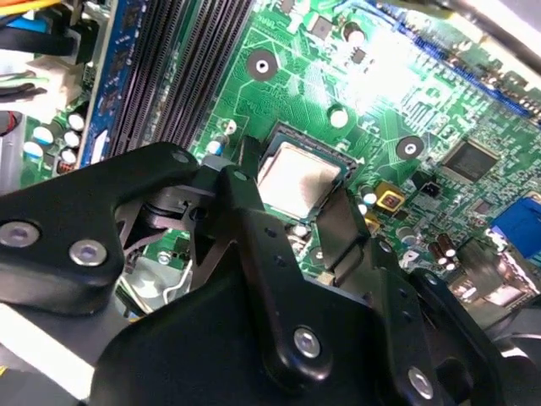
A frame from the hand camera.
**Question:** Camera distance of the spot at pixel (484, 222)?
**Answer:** Depth: 17.5 cm.

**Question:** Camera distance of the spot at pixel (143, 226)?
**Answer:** Depth: 10.1 cm.

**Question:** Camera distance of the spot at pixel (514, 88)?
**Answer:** Depth: 8.7 cm.

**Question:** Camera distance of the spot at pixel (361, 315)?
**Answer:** Depth: 8.5 cm.

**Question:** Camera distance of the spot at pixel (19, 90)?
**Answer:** Depth: 10.7 cm.

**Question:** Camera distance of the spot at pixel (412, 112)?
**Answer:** Depth: 14.1 cm.

